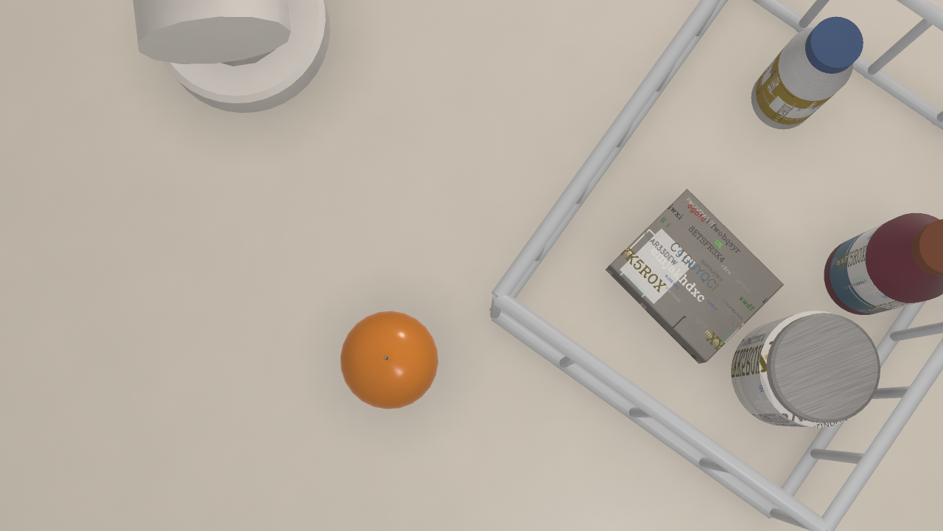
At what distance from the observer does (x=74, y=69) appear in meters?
0.887

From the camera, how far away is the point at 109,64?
88.8 centimetres

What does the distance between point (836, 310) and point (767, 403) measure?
12.0 cm

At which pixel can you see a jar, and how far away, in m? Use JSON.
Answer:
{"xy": [806, 370], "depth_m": 0.751}

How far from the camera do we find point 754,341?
807 mm

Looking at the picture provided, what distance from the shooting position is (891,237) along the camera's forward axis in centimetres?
75.0

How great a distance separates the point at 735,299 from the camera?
83.7cm

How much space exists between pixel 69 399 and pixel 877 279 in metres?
0.516

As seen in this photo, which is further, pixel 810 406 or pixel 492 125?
pixel 492 125

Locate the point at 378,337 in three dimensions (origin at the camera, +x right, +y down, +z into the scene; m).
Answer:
(-0.058, 0.044, 0.811)

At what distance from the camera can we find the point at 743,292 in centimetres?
83.8

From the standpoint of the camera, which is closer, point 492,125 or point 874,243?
point 874,243

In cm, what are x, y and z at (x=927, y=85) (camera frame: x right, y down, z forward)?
(30.7, -12.1, 88.4)

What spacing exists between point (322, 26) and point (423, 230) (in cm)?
14.9

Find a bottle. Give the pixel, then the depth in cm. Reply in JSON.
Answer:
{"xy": [807, 73], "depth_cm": 77.3}

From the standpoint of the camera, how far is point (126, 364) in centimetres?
86.5

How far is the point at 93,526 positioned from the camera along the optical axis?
853mm

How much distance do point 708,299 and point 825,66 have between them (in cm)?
16.9
